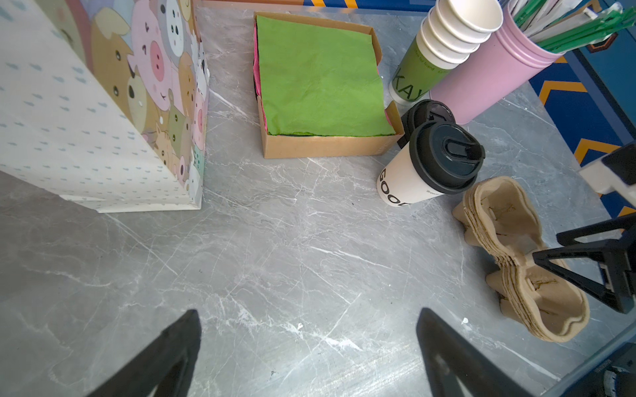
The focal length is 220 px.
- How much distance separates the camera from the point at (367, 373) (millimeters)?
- 278 mm.
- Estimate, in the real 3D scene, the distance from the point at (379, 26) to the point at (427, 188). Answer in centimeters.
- 40.6 cm.
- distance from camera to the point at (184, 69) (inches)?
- 8.6 in.
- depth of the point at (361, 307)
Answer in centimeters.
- 29.9 cm.
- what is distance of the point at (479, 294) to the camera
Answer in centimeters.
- 34.9 cm.
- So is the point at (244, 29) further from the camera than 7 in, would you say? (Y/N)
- Y.
